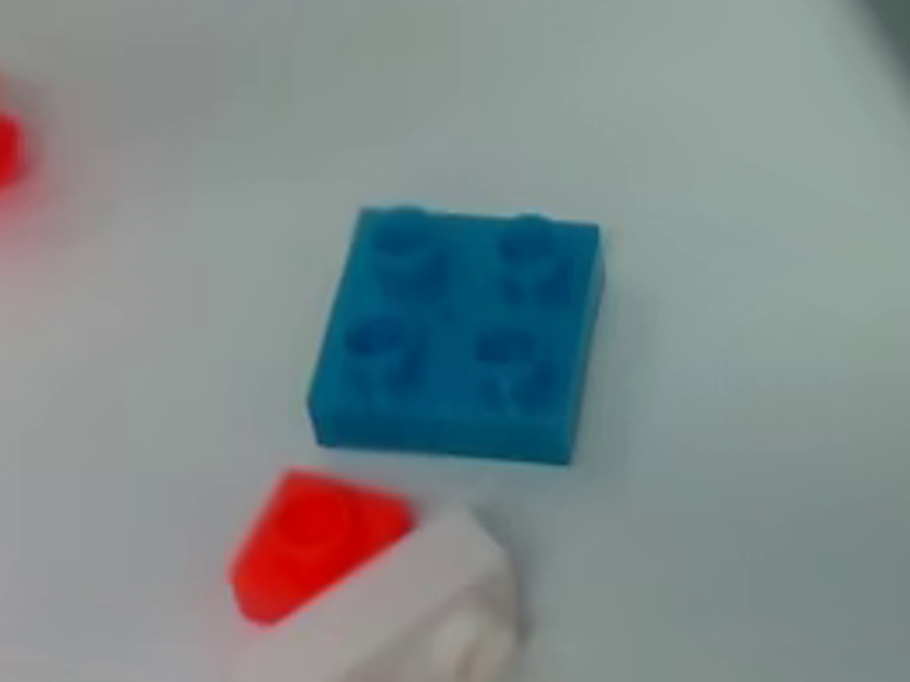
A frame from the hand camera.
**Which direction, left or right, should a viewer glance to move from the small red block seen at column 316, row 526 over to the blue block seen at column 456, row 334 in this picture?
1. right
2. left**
1

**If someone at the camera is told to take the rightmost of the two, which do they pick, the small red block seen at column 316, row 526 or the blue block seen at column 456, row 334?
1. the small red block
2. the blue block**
2

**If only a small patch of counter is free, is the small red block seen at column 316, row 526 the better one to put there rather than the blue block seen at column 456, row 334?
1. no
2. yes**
2

